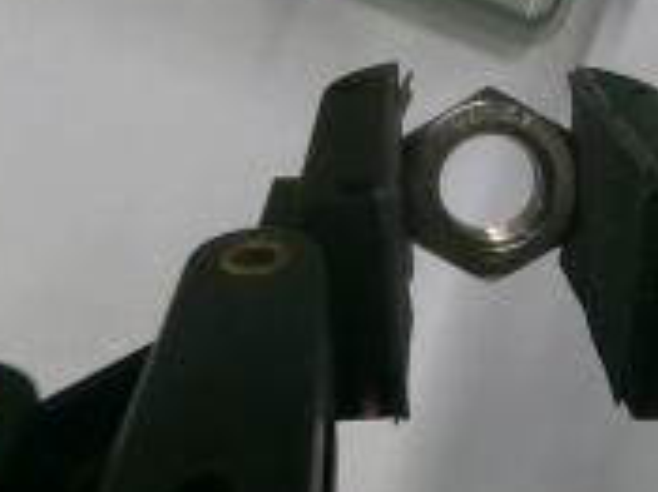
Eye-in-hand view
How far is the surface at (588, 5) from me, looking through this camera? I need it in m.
About 0.178 m.
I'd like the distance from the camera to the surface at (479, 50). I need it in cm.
About 18.2 cm.
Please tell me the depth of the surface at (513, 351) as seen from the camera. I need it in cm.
About 18.0 cm.
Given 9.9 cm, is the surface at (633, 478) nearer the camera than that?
No.
